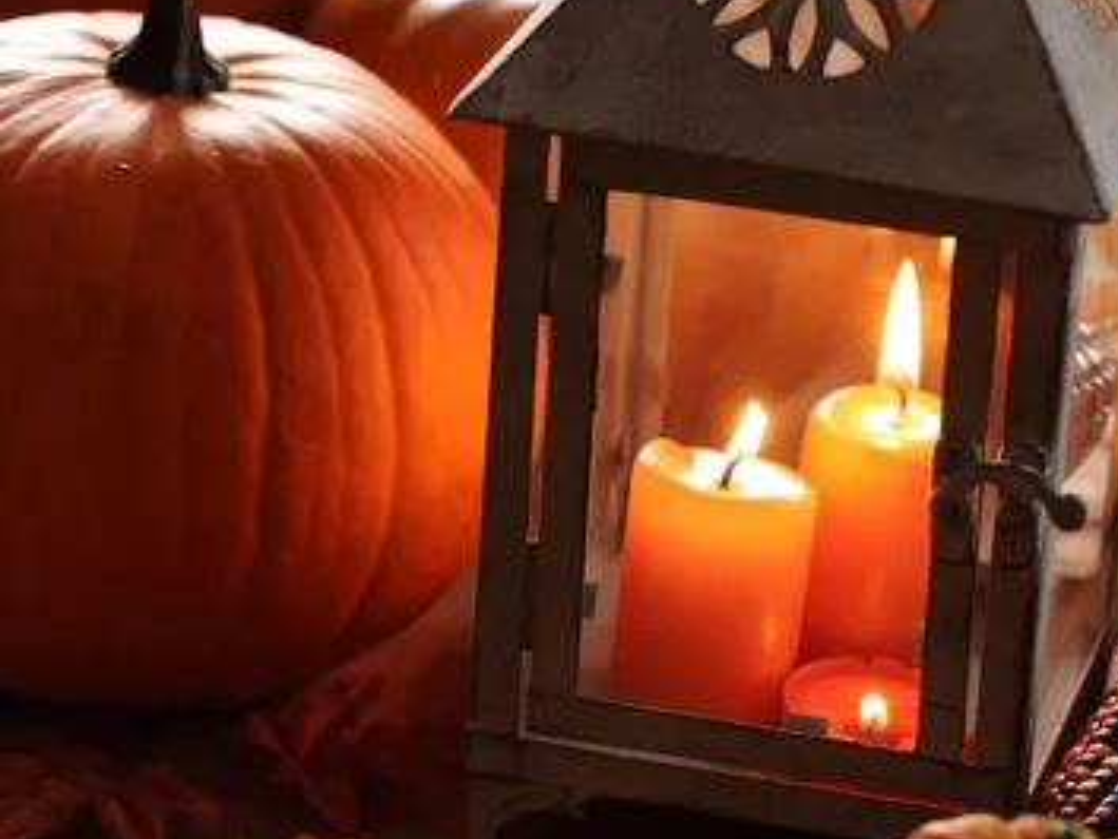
Query: the depth at the short candle at x=714, y=577?
Result: 96.4cm
Query: Measure the straight-line distance from the lantern door latch at x=1008, y=485 to the lit candle at x=872, y=498.
Result: 5.0cm
Query: The short candle at x=714, y=577 and the point at x=1015, y=539: distance?
Result: 7.1cm
Query: What is the distance between the point at x=432, y=774 and the point at x=1030, y=492, measured point to point?
Result: 18.7cm
